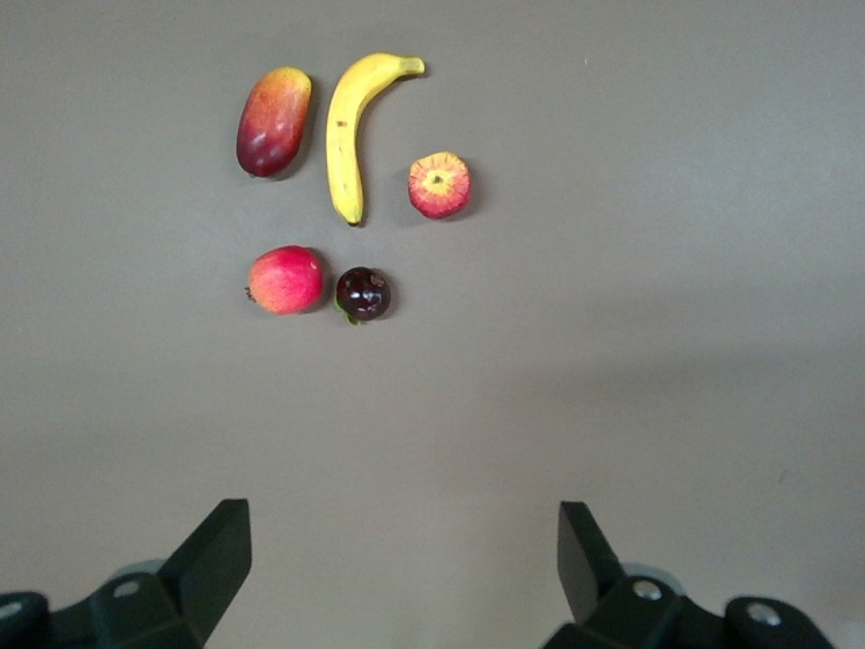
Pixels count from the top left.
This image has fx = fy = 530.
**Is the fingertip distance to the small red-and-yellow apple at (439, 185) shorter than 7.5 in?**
no

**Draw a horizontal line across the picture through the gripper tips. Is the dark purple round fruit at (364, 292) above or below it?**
above

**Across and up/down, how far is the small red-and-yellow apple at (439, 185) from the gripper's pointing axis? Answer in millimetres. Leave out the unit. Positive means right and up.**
[13, 177]

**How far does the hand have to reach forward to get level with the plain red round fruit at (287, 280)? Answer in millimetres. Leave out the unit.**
404

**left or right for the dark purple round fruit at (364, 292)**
left

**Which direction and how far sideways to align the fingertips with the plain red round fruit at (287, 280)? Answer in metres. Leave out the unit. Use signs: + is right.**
-0.150

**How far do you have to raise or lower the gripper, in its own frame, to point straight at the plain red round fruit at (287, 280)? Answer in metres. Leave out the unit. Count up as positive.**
0.080

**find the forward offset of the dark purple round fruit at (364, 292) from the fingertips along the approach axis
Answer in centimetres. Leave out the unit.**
41.1

